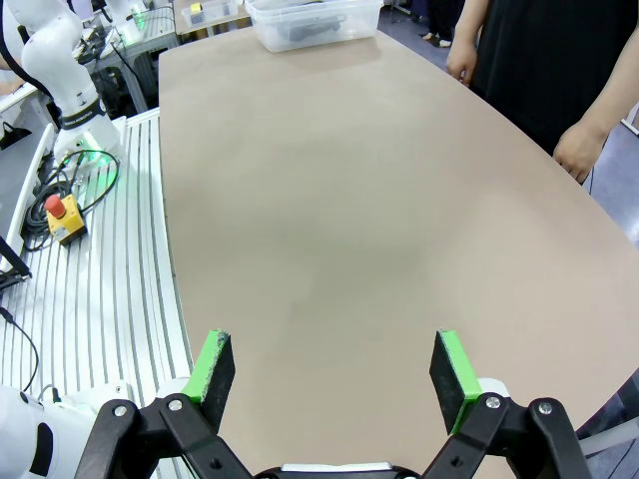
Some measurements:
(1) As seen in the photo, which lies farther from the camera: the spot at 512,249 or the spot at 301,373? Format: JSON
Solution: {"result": "spot at 512,249"}
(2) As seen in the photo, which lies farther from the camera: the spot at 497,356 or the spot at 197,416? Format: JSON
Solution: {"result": "spot at 497,356"}
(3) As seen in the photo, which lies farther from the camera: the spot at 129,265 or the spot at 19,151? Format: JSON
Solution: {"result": "spot at 19,151"}
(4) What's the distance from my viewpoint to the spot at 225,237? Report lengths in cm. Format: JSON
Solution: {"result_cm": 43.7}
